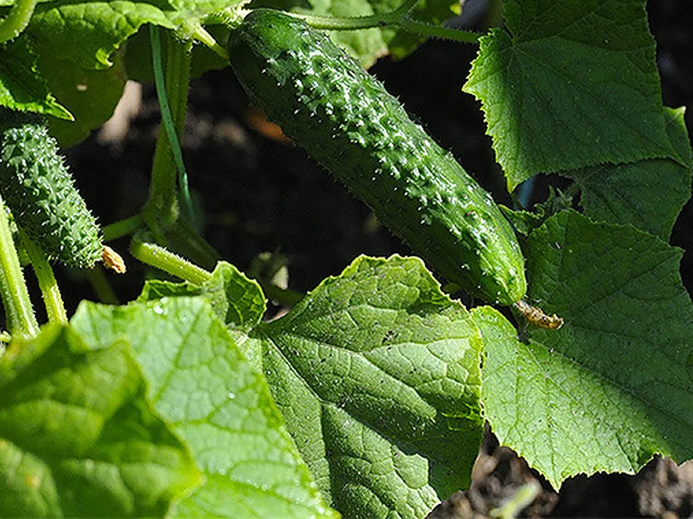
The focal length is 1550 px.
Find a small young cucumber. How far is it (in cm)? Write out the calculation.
Pixel: (378, 151)
Edges: (243, 21), (524, 294)
Size in pixels = sqrt((524 - 243)^2 + (294 - 21)^2) = 392 px
True size ≈ 10.6 cm
Depth = focal length * true size / size in pixels = 1550 * 10.6 / 392 = 41.9 cm
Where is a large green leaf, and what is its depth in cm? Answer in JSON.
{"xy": [571, 74], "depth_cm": 44.4}
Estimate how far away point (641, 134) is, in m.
0.445
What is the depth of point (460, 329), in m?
0.393
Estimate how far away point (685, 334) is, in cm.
41.6
